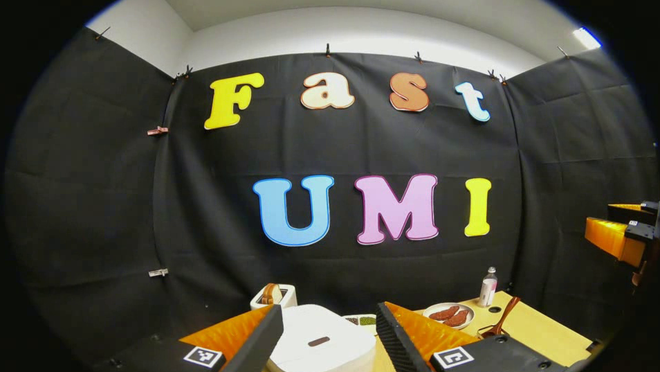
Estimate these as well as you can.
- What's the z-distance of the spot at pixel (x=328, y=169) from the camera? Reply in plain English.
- I'd say 86.9 centimeters.
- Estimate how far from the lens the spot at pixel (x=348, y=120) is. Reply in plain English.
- That's 90.3 centimeters.
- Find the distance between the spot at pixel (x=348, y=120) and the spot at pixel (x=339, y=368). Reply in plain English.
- approx 93.6 centimeters
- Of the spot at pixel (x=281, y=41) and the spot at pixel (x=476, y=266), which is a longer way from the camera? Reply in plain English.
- My answer is the spot at pixel (x=281, y=41).
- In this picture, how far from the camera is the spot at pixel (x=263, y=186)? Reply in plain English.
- 85.5 centimeters.
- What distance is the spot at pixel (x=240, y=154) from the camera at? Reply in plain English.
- The camera is 86.9 centimeters from the spot at pixel (x=240, y=154).
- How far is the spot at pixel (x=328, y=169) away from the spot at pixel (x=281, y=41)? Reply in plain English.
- Best guess: 90.8 centimeters.
